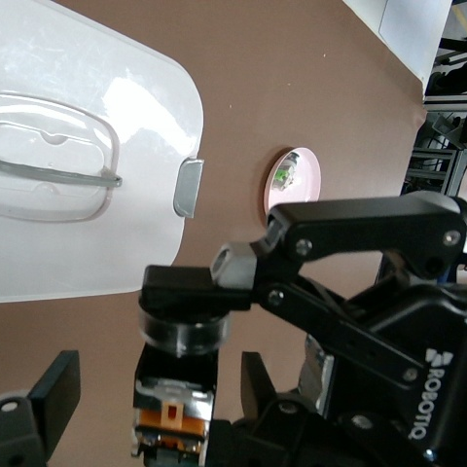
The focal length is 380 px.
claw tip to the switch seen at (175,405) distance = 0.6 inches
